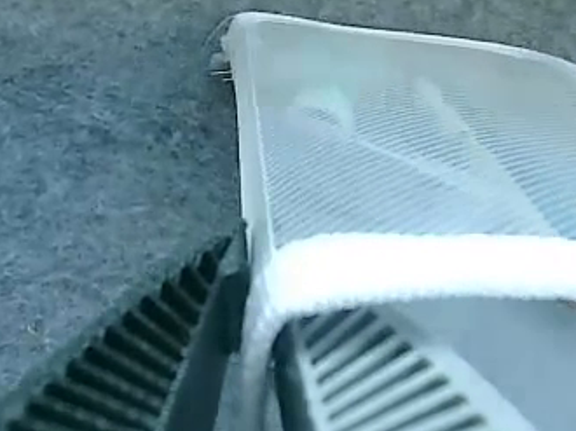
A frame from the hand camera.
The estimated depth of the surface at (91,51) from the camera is 0.29 metres.
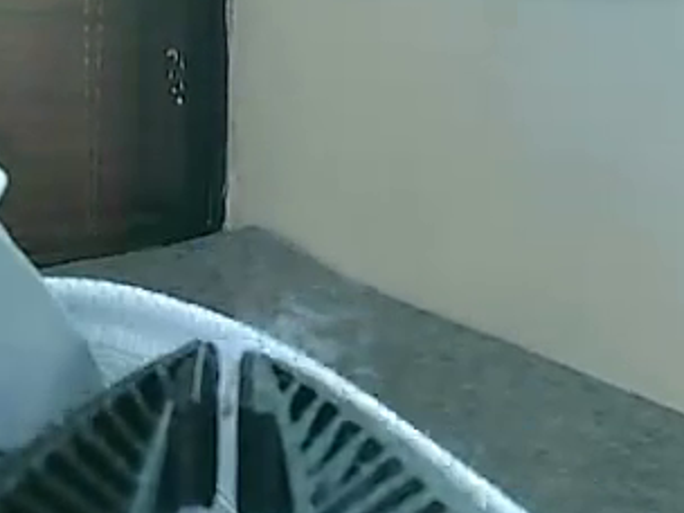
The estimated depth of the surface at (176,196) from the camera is 0.76 metres.
